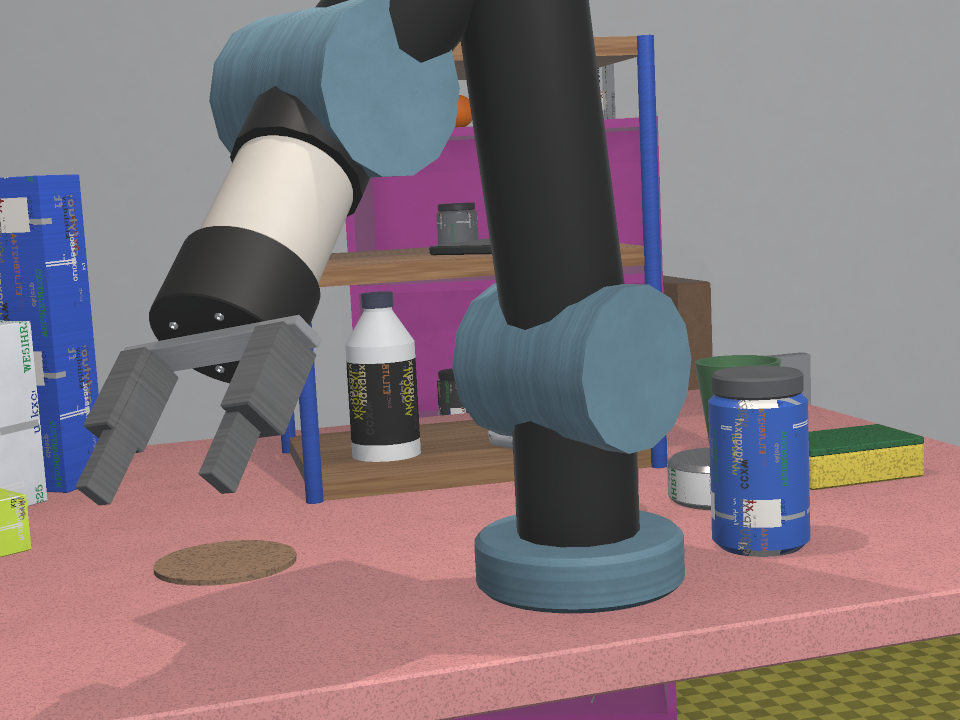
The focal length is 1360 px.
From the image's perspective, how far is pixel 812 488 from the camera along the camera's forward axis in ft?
3.660

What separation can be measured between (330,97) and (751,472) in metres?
0.386

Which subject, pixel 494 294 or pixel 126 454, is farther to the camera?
pixel 494 294

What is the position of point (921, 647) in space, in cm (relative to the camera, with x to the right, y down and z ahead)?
(103.6, 67.5, 318.1)

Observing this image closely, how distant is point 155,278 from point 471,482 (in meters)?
3.728

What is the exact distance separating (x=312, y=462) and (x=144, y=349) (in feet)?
1.412

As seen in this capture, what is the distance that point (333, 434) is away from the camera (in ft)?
4.546

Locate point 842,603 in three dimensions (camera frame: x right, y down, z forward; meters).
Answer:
(0.222, 0.149, 0.830)

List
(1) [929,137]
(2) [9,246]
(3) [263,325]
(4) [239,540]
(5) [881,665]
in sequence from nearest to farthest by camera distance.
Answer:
(3) [263,325]
(4) [239,540]
(2) [9,246]
(5) [881,665]
(1) [929,137]

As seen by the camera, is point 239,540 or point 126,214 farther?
point 126,214

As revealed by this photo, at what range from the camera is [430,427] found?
1397 millimetres

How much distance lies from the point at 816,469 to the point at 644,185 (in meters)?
0.289

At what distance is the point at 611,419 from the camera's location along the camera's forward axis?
82.5 centimetres

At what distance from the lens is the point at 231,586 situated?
93.0cm

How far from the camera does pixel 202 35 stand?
4.599 m

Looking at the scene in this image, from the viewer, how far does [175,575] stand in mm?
949

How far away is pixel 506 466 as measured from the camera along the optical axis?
1201 mm

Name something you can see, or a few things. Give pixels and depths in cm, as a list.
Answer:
- jar [759, 460]: 92.1 cm
- sponge [863, 456]: 112.5 cm
